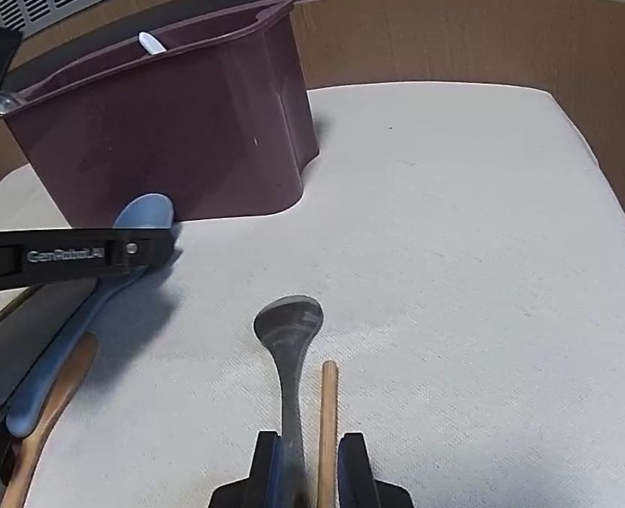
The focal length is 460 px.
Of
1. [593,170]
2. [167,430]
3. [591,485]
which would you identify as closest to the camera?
[591,485]

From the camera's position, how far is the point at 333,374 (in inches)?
6.43

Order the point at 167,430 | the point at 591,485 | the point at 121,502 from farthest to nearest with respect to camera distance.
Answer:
1. the point at 167,430
2. the point at 121,502
3. the point at 591,485

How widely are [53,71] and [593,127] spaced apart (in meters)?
0.528

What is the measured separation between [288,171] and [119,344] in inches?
4.88

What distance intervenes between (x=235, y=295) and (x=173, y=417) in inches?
2.60

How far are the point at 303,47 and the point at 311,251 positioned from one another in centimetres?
22.7

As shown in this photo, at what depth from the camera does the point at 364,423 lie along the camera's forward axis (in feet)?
0.481

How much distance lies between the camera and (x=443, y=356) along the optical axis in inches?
6.34

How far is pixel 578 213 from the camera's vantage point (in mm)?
208

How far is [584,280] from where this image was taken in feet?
0.572

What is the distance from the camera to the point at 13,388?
0.639 feet

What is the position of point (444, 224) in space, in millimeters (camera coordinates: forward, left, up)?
(219, -64, 15)

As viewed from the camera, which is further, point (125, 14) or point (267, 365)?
point (125, 14)

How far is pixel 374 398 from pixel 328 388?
0.017 meters

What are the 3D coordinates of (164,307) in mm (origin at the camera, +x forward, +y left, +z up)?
(215, 71, -25)

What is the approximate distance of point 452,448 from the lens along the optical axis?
13.2cm

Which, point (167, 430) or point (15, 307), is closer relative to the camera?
point (167, 430)

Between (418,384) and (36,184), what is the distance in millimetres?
427

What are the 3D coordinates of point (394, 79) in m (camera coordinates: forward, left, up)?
(0.373, -0.069, 0.150)

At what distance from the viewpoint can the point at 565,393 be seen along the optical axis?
13.8 cm

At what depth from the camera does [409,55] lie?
0.354 meters

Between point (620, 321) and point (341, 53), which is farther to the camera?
point (341, 53)
